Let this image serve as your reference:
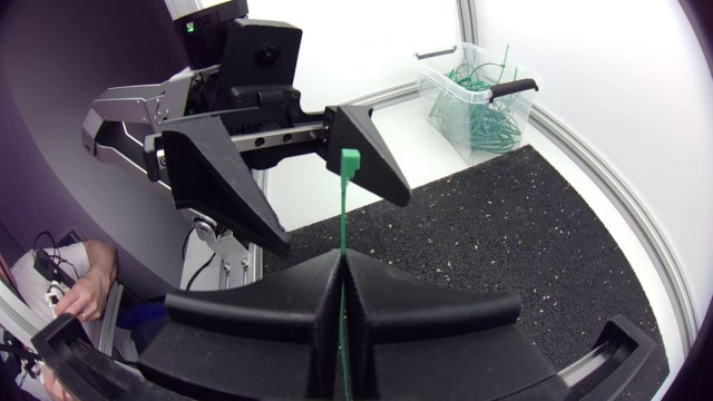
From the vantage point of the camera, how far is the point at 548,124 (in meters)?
0.437

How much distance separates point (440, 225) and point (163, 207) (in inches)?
64.33

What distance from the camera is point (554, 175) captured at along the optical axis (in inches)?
14.39

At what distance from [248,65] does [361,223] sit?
334mm

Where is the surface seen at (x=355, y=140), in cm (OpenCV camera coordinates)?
(0.6, -2.9, 15.3)

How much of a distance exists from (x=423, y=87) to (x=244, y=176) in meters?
0.527

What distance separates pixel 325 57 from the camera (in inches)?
24.76

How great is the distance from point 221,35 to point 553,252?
18.58 inches

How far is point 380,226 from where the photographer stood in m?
0.413

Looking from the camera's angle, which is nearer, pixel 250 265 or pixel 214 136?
pixel 214 136

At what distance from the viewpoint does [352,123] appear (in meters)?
0.152

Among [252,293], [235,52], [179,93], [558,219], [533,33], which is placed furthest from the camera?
[533,33]

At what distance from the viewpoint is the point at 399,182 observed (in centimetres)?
13.4

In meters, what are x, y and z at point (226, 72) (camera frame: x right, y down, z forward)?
(-0.078, -0.076, 0.141)

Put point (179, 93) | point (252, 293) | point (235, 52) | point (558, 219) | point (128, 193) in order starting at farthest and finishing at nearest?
1. point (128, 193)
2. point (558, 219)
3. point (179, 93)
4. point (235, 52)
5. point (252, 293)

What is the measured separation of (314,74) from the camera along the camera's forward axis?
2.146 feet

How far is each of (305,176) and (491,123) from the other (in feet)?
1.359

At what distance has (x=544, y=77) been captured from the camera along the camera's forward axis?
42.4 cm

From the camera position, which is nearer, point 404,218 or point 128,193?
point 404,218

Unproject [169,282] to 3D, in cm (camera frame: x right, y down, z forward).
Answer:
(-111.3, 59.7, 123.6)

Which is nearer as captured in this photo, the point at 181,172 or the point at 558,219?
the point at 181,172

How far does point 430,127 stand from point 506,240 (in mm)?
351

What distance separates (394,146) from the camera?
0.572 m
